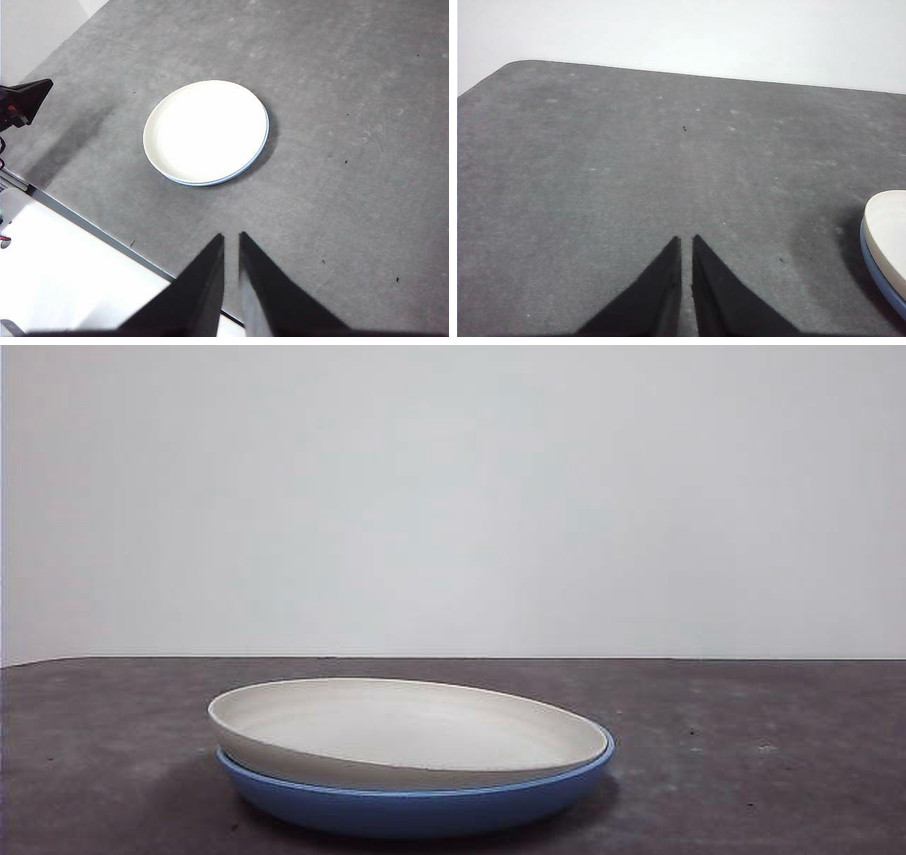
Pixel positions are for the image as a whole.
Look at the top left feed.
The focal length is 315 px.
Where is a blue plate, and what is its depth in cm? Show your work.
Position in the image: (262, 143)
Opposite edges: (163, 175), (248, 89)
Apparent size = √((248 - 163)² + (175 - 89)²) = 121 px
Real size ≈ 20.0 cm
Distance from the camera = focal length × real size / apparent size = 315 × 20.0 / 121 = 52.1 cm
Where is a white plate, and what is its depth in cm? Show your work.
Position in the image: (205, 130)
Opposite edges: (164, 175), (248, 90)
Apparent size = √((248 - 164)² + (175 - 90)²) = 120 px
Real size ≈ 19.7 cm
Distance from the camera = focal length × real size / apparent size = 315 × 19.7 / 120 = 51.7 cm
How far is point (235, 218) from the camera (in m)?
0.446
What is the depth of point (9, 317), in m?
0.446
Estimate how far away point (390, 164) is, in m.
0.435
